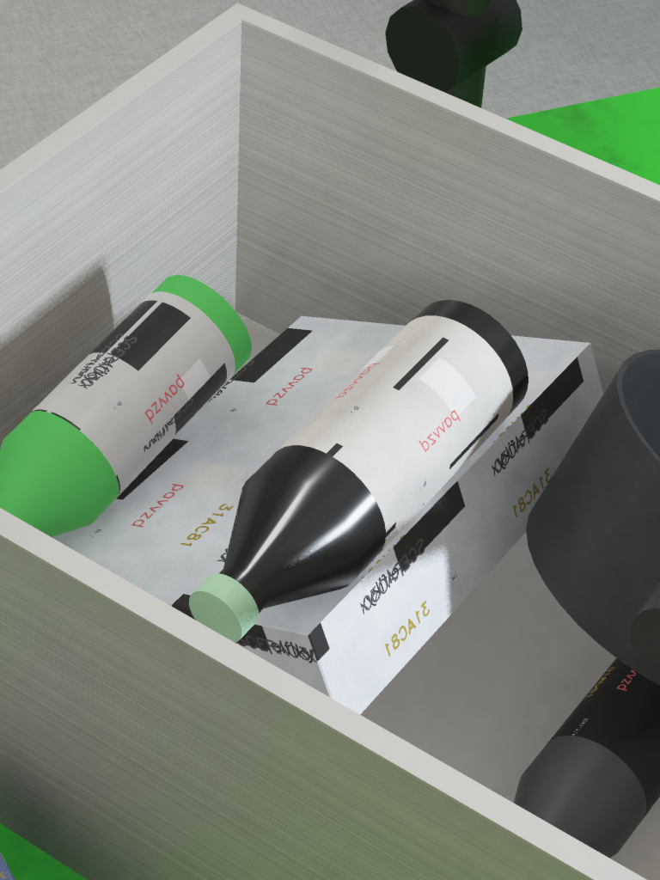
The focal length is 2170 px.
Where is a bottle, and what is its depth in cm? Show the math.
Position in the image: (365, 464)
Endpoints: (302, 426), (403, 527)
Size in the image = sqrt((403 - 302)^2 + (527 - 426)^2) = 143 px
True size: about 6.8 cm
Depth = focal length * true size / size in the image = 2170 * 6.8 / 143 = 103.2 cm
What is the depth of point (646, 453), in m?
1.021
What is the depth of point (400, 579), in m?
1.059
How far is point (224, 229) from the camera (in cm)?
132.3
